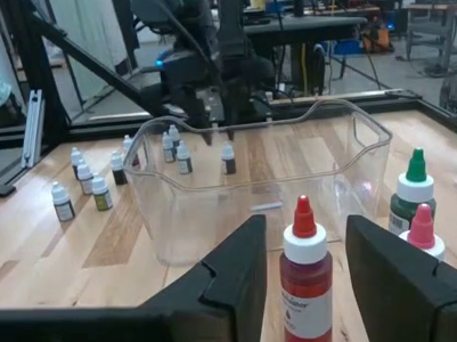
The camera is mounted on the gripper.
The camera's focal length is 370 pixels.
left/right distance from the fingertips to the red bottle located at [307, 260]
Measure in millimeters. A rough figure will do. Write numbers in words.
Eleven millimetres to the right

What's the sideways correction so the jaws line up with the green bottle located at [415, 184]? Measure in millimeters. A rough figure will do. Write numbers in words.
One hundred one millimetres to the right

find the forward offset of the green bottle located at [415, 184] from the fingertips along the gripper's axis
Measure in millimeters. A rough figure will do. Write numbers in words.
One hundred sixty-seven millimetres

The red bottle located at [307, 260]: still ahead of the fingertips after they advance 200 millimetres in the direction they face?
Nope

